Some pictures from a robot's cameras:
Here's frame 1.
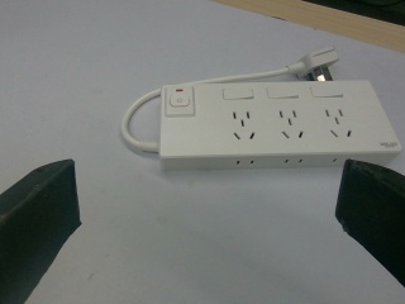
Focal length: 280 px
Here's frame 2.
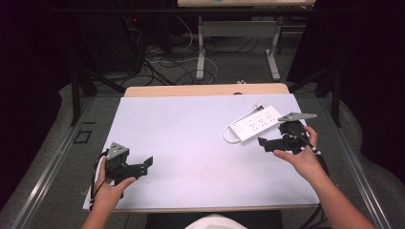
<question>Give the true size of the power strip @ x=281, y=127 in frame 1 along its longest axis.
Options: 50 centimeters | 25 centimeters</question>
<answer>25 centimeters</answer>
